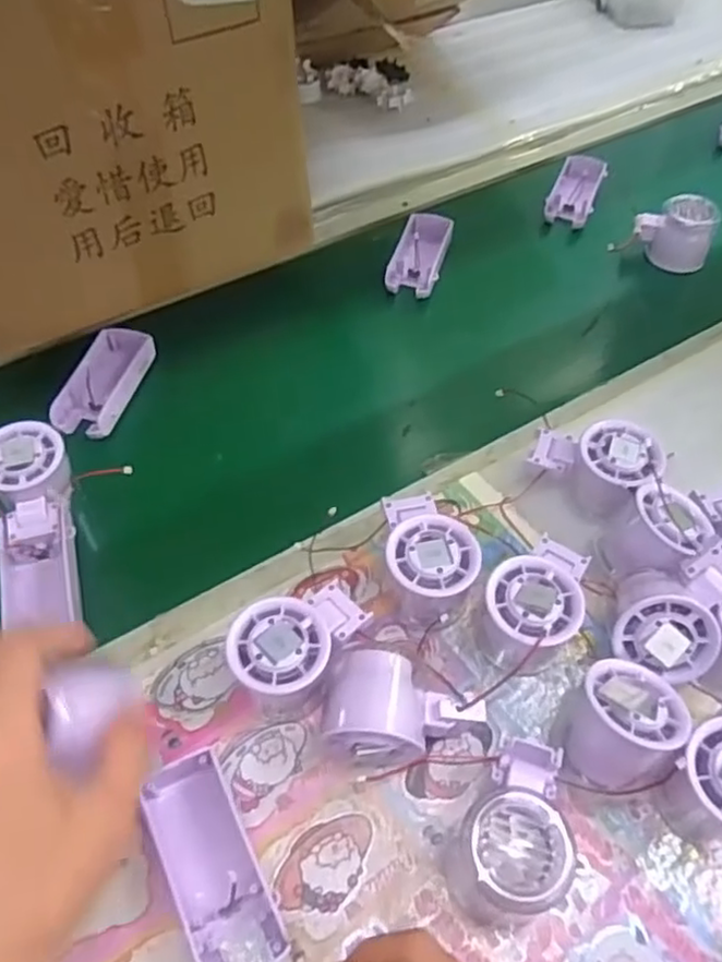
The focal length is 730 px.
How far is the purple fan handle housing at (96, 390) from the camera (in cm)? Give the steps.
Edge pixels: (132, 329), (67, 435)
Real size ~ 10.5 cm
Apparent size = sqrt((132 - 67)**2 + (435 - 329)**2) = 124 px
Depth = focal length * real size / apparent size = 730 * 10.5 / 124 = 61.8 cm
